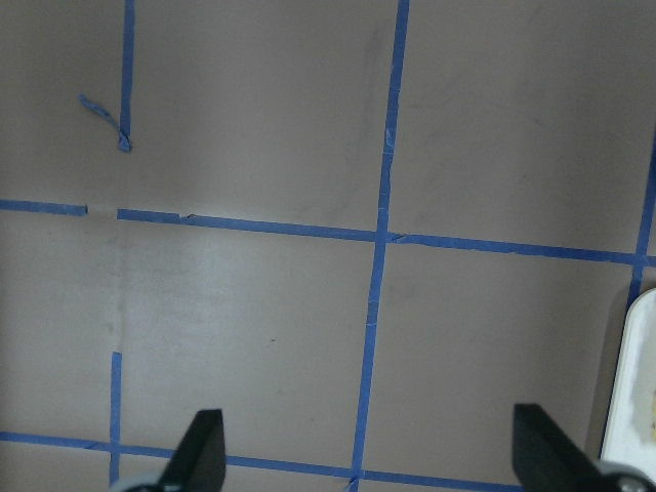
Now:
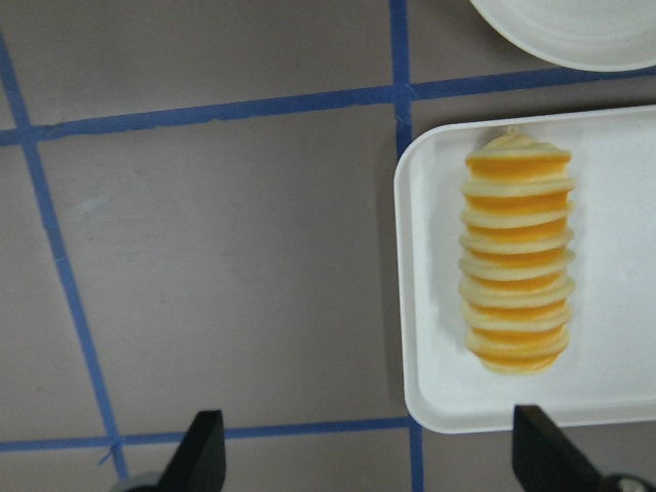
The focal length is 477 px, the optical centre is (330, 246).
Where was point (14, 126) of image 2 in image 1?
[375, 230]
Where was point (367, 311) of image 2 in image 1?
[580, 403]
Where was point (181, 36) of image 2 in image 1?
[509, 198]
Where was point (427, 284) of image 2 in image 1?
[628, 391]
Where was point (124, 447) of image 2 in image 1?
[361, 480]
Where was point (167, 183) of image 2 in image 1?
[467, 287]
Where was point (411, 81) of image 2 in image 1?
[647, 254]
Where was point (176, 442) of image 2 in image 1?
[402, 484]
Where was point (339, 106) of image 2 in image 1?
[598, 260]
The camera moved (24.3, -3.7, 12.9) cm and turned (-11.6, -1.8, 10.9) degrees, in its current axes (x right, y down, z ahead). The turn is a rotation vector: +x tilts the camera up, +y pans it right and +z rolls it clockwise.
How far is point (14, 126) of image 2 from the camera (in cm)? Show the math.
In image 1: (375, 230)
Lens distortion: small
With the camera's turn undone = (375, 230) rotated by (11.6, 1.8, -10.9) degrees = (378, 122)
Parallax in x = 378 - 14 = 364 px
Pixels from centre = 378 - 330 = 48 px
Depth = (focal length * move right - pixels from centre * move ahead) / parallax = (477 * 24.3 - 48 * 12.9) / 364 = (11591.1 - 619.2) / 364 = 10971.9 / 364 = 30.1 cm
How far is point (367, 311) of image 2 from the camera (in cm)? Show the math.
In image 1: (580, 403)
Lens distortion: small
With the camera's turn undone = (580, 403) rotated by (11.6, 1.8, -10.9) degrees = (606, 254)
Parallax in x = 606 - 367 = 239 px
Pixels from centre = 606 - 330 = 276 px
Depth = (focal length * move right - pixels from centre * move ahead) / parallax = (477 * 24.3 - 276 * 12.9) / 239 = (11591.1 - 3560.4) / 239 = 8030.7 / 239 = 33.6 cm
